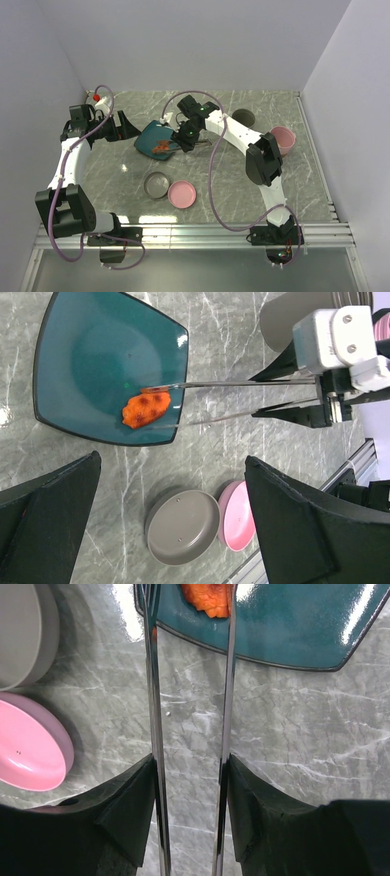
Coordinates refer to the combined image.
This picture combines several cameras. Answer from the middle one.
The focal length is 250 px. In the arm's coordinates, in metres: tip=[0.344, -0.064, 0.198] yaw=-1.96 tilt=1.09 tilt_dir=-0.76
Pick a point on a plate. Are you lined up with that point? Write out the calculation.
Plate: pixel (92, 344)
Where the gripper would land if lowered straight down: (88, 455)
Offset right in the picture ≈ -0.007 m
Offset up in the picture ≈ 0.129 m
Picture right, in the arm's axes = (cos(yaw), sin(yaw)) = (cos(-1.96), sin(-1.96)) = (-0.379, -0.925)
Picture up, in the arm's axes = (-sin(yaw), cos(yaw)) = (0.925, -0.379)
Move = offset right × picture right + offset up × picture up = -0.007 × (-0.379, -0.925) + 0.129 × (0.925, -0.379) = (0.122, -0.042) m
New position = tip + move = (0.344, -0.064) + (0.122, -0.042) = (0.466, -0.106) m
Distance to move = √(0.122² + (-0.042)²) = 0.129 m
Lined up (within 0.02 m)? 0.129 ≥ 0.02, so no
